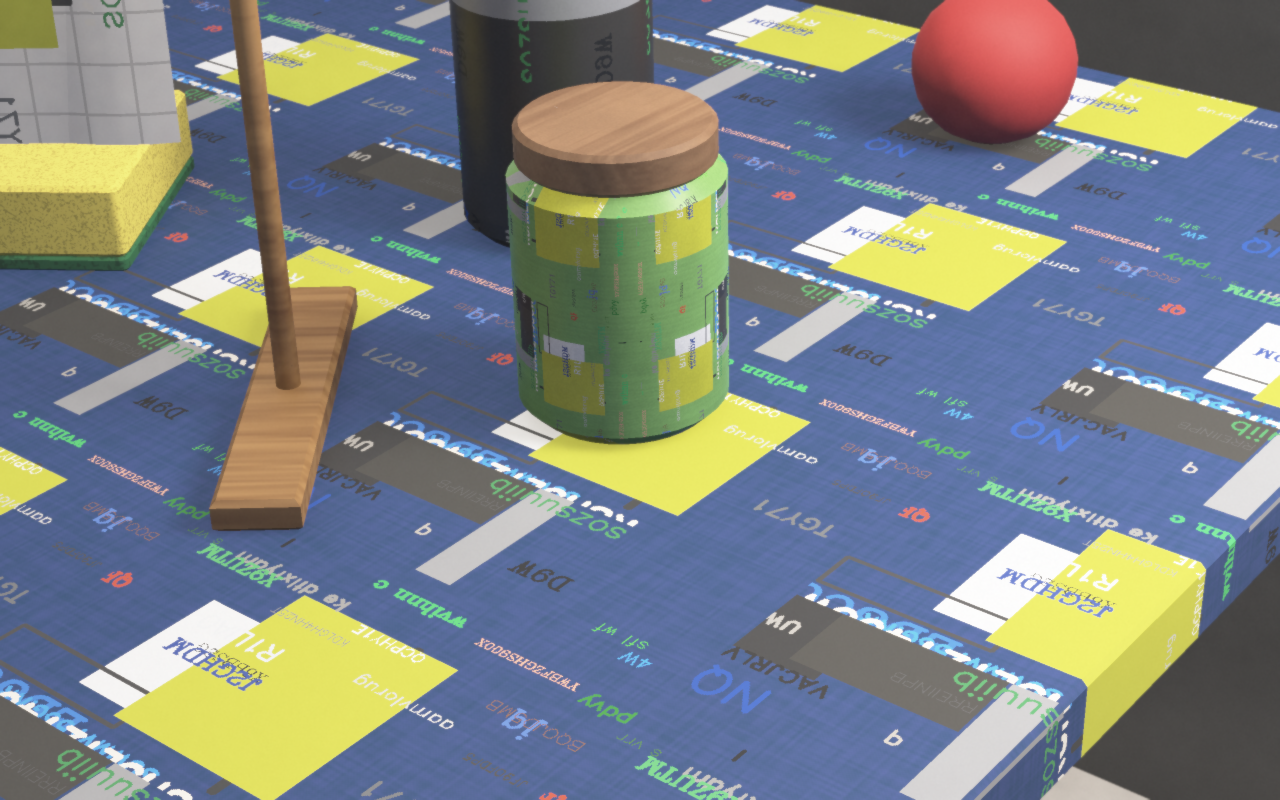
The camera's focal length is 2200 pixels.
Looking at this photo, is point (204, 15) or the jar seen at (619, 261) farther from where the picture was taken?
point (204, 15)
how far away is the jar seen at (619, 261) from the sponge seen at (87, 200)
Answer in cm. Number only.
26.9
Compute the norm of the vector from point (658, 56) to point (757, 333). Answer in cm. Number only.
30.2
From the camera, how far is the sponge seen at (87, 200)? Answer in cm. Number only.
88.6
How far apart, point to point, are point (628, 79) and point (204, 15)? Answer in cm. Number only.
38.0
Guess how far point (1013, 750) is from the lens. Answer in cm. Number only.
61.9
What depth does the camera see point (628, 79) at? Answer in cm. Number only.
87.7
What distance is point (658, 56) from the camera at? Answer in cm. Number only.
110.1
